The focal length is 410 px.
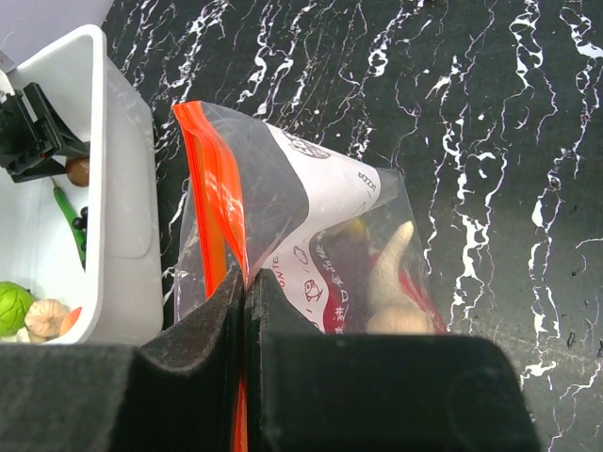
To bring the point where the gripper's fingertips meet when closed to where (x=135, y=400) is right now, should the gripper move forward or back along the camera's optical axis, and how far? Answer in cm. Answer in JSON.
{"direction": "back", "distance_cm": 11.1}

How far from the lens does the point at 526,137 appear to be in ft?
1.390

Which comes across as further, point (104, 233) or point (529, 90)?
point (529, 90)

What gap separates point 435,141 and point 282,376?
450mm

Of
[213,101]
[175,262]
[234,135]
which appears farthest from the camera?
[213,101]

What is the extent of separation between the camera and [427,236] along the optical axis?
41.8 cm

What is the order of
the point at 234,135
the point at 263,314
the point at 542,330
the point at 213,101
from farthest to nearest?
the point at 213,101
the point at 542,330
the point at 234,135
the point at 263,314

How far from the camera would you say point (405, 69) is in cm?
50.0

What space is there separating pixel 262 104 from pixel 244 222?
0.456 metres

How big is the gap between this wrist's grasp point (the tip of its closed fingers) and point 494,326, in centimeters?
29.9

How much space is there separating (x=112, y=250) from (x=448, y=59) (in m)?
0.428

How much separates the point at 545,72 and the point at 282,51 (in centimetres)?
32.4

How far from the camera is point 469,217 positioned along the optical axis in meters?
0.411

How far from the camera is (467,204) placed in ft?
1.368

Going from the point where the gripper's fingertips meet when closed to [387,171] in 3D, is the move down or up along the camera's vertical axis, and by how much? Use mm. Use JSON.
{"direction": "up", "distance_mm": 77}

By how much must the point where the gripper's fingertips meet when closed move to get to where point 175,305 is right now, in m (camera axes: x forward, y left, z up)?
(0.309, 0.125, -0.072)

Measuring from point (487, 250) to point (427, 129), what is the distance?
0.490 ft

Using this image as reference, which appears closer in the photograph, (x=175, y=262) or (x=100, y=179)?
(x=100, y=179)

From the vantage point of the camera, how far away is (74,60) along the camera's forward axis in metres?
0.526

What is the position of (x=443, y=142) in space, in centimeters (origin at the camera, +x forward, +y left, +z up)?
(45.0, -15.1, 8.9)

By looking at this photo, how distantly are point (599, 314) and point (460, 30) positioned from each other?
34.1 cm

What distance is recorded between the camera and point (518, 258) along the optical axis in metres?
0.385

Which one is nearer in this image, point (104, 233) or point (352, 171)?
point (352, 171)

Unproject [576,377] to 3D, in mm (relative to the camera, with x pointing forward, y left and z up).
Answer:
(339, -218, -121)

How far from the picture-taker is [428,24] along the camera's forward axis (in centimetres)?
51.4

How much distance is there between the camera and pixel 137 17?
729 millimetres

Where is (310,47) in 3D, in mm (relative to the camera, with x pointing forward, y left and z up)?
(563, -11, 245)
